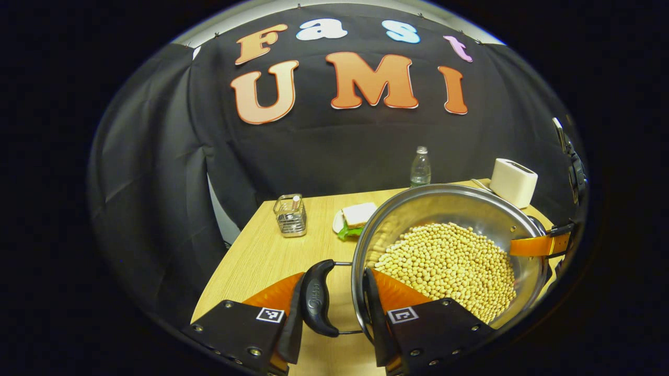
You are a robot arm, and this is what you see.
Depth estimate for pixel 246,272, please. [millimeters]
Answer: Roughly 198 mm.
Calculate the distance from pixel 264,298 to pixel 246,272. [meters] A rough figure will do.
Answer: Roughly 0.16 m.
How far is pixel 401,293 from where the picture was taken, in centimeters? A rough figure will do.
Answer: Roughly 8 cm.
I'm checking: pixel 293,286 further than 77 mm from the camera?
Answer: Yes.
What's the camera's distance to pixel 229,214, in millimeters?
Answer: Roughly 556 mm.
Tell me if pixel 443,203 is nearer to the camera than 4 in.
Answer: No.
